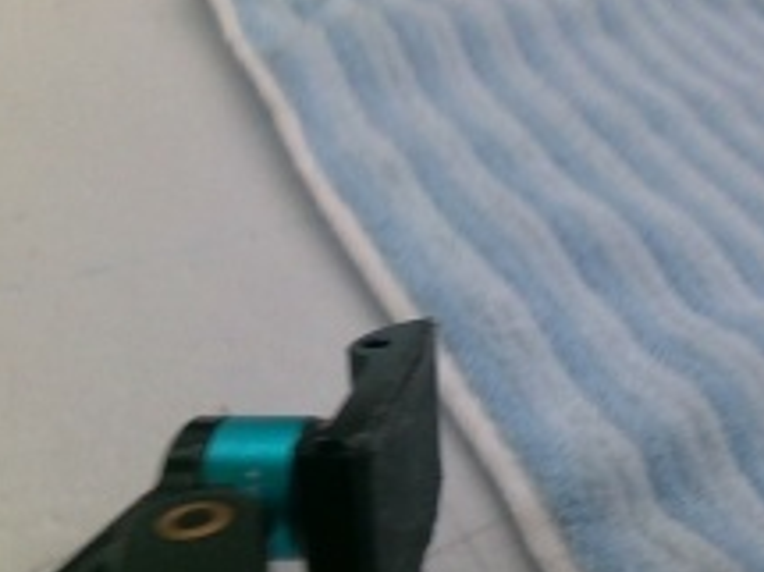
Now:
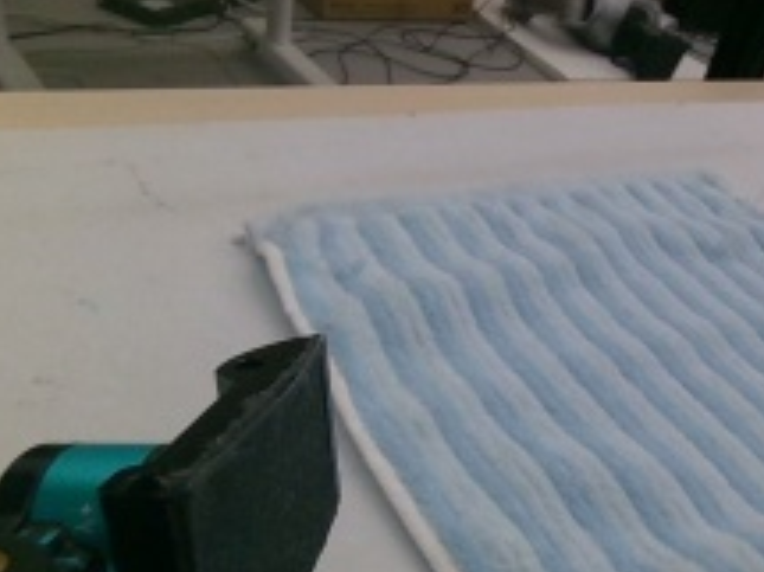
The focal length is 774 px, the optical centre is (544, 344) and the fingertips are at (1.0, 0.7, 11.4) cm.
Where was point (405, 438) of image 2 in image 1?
[371, 182]
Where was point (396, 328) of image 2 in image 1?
[366, 63]
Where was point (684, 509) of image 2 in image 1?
[724, 277]
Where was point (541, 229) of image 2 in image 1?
out of view
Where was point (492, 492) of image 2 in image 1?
[479, 245]
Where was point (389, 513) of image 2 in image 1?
[342, 261]
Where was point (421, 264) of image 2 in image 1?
out of view
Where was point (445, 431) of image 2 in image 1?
[424, 177]
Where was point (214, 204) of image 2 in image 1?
out of view
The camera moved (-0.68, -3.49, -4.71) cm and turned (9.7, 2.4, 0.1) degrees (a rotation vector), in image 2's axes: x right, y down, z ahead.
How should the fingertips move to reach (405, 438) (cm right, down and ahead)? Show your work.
Match in image 1: (371, 182)
Lens distortion: small
Corrected for the turn = (371, 182) rotated by (-9.7, -2.4, -0.1) degrees = (340, 315)
Shift in y = 315 - 438 = -123 px
Pixels from centre = 315 - 344 = -29 px
Depth = (focal length * move down - pixels from centre * move ahead) / shift = (774 * (-3.49) - (-29) * (-4.71)) / (-123) = (-2701.26 - 136.59) / (-123) = -2837.85 / (-123) = 23.1 cm
Right of the camera = (x - centre x) * depth / focal length = (405 - 544) * 23.1 / 774 = -4.1 cm
Down from the camera = (y - centre y) * depth / focal length = (438 - 344) * 23.1 / 774 = 2.8 cm
From the fingertips = (right, down, depth) - fingertips = (-4.1, 2.8, 23.1) - (1.0, 0.7, 11.4) = (-5.1, 2.1, 11.7) cm
Would closing now pinch that exact spot? no
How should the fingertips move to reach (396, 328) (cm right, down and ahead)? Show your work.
Match in image 1: (366, 63)
Lens distortion: small
Corrected for the turn = (366, 63) rotated by (-9.7, -2.4, -0.1) degrees = (340, 202)
Shift in y = 202 - 328 = -126 px
Pixels from centre = 202 - 344 = -142 px
Depth = (focal length * move down - pixels from centre * move ahead) / shift = (774 * (-3.49) - (-142) * (-4.71)) / (-126) = (-2701.26 - 668.82) / (-126) = -3370.08 / (-126) = 26.7 cm
Right of the camera = (x - centre x) * depth / focal length = (396 - 544) * 26.7 / 774 = -5.1 cm
Down from the camera = (y - centre y) * depth / focal length = (328 - 344) * 26.7 / 774 = -0.6 cm
From the fingertips = (right, down, depth) - fingertips = (-5.1, -0.6, 26.7) - (1.0, 0.7, 11.4) = (-6.1, -1.3, 15.3) cm
Would closing now pinch that exact spot? no
